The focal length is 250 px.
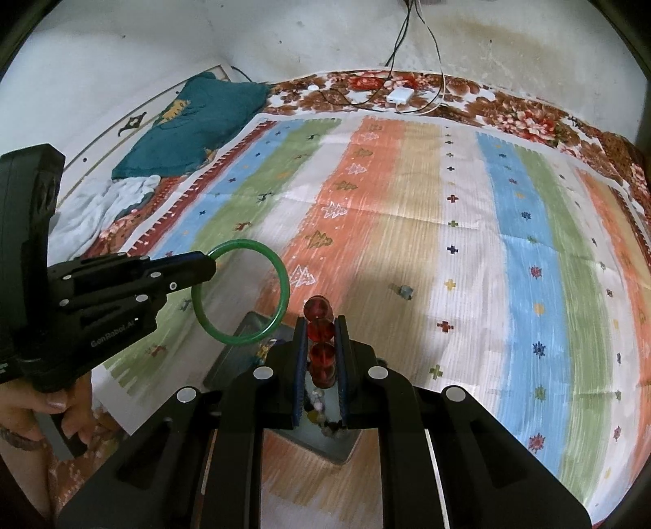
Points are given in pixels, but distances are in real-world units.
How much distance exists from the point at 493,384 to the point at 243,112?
38.58 inches

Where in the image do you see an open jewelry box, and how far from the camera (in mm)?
(232,358), 217 mm

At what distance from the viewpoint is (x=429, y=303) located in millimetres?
277

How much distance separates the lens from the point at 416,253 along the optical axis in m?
0.324

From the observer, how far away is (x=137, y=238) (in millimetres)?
450

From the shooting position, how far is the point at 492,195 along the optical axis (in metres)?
0.369

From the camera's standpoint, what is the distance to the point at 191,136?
60.8 centimetres

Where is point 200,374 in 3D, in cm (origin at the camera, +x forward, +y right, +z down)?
(25.7, -15.1, 13.1)

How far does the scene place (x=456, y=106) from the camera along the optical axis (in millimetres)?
605

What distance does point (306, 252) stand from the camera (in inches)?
14.03

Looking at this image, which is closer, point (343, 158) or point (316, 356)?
point (316, 356)

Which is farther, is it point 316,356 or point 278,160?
point 278,160

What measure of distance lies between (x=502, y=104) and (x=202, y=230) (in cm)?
98.5

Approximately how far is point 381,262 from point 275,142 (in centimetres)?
48.7

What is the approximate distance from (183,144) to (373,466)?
84.1 centimetres

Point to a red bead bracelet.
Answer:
[322,354]

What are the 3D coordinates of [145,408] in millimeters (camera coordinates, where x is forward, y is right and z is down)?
(231, -240, 191)

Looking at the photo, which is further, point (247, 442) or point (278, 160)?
point (278, 160)

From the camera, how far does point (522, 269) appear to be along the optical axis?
0.897ft
